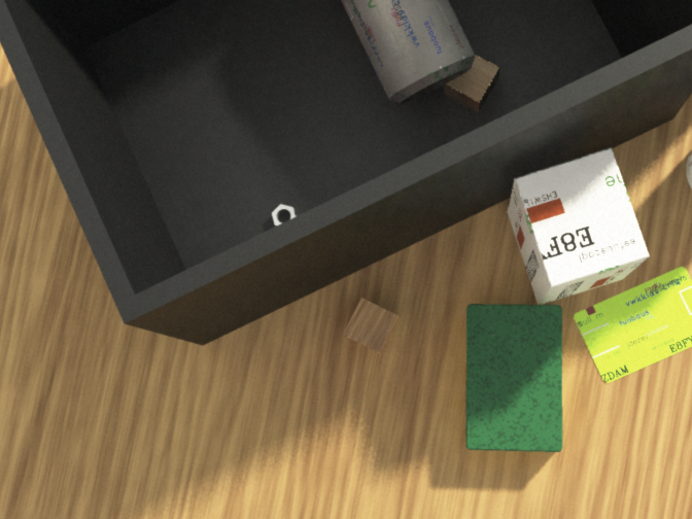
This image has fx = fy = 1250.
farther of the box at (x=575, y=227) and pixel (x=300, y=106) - pixel (x=300, y=106)
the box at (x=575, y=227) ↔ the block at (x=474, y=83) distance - 0.166 meters
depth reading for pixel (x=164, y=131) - 0.944 meters
